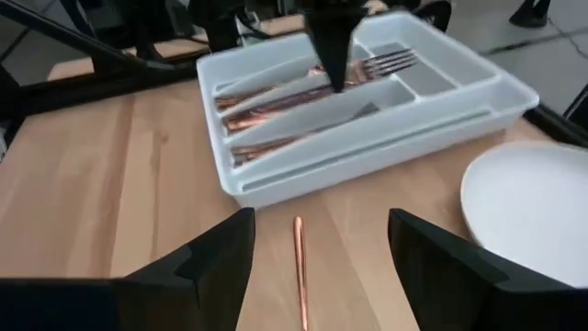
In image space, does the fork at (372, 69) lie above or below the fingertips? Above
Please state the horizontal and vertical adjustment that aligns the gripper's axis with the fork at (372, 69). Right: 10.1 cm; up: 3.7 cm
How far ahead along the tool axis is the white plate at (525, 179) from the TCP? 19.8 cm
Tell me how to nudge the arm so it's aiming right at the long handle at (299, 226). Left: 0.7 cm; down: 11.3 cm
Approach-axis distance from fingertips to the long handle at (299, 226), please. 17.7 cm
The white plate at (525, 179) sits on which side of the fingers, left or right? Right
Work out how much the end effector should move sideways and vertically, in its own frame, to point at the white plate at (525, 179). Right: 23.8 cm; down: 6.9 cm
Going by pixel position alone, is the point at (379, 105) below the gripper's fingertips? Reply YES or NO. NO
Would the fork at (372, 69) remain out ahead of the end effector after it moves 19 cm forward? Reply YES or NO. YES
